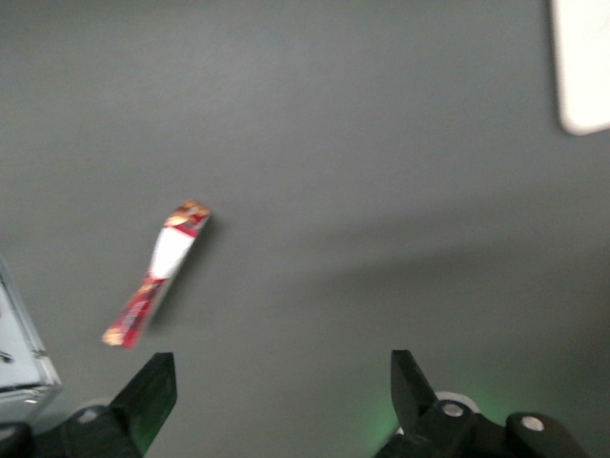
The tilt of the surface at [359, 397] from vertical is 90 deg.
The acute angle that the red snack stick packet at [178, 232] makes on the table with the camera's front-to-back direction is 29 deg.
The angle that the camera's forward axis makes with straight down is 15 deg.
